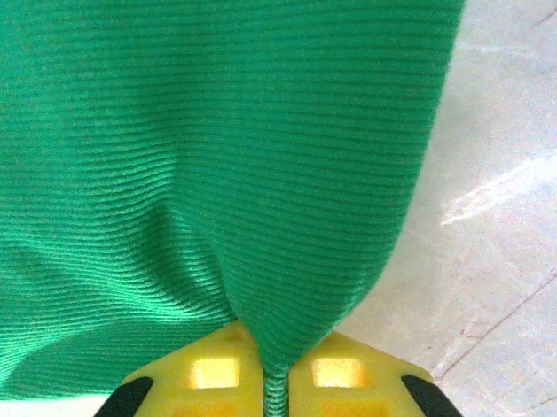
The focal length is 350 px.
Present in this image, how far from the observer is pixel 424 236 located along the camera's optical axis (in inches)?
3.28

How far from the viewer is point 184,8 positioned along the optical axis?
0.072m

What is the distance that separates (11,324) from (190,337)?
0.057m

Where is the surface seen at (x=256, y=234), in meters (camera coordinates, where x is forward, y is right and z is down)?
(0.079, -0.005, 0.006)

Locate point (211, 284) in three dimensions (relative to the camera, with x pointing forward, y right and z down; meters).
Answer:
(0.096, -0.019, 0.021)

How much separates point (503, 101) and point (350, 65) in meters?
0.034

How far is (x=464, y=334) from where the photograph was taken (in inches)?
3.53

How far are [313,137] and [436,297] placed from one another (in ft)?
0.171

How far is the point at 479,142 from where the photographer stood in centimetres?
7.5

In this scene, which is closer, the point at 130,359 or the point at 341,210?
the point at 341,210

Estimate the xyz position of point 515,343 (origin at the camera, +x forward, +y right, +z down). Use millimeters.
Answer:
(88, 60, 34)

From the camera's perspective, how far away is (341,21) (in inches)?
2.50

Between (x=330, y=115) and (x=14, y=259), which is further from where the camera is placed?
(x=14, y=259)

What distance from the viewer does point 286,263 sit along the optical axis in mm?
78

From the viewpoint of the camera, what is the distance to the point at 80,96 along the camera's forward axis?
0.078 metres

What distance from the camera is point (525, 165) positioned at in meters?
0.075

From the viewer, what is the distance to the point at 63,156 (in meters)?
0.084

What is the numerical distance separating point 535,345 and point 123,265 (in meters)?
0.108

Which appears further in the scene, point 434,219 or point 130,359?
point 130,359

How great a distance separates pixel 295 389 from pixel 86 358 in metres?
0.082

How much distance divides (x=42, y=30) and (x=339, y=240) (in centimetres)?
7.9
